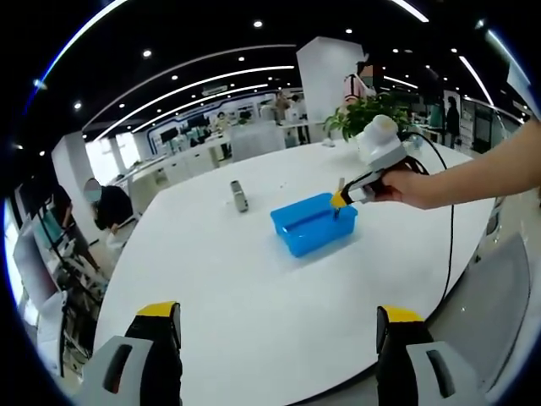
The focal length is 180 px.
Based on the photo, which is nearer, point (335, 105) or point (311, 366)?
point (311, 366)

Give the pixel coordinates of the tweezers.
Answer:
(341,186)

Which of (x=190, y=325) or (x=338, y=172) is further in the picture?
(x=338, y=172)

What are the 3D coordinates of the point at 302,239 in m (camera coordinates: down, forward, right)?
(0.042, 0.332, 0.043)

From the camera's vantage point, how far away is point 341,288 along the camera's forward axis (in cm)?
27.8

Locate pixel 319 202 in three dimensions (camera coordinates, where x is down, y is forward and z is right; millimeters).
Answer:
(-38, 450, 104)

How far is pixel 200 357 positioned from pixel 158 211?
2.349 feet

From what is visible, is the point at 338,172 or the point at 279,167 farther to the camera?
the point at 279,167

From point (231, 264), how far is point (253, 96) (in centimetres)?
528.5

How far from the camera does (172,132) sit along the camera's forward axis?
3561mm

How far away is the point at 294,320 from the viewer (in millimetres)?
247

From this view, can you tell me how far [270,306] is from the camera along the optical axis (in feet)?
0.91

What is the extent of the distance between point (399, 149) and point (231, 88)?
17.480 ft

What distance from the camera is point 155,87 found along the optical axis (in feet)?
7.84

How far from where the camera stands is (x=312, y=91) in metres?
2.59

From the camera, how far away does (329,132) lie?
2.324ft

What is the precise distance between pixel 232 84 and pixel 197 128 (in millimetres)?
1614

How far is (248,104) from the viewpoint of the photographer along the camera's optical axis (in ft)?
14.10
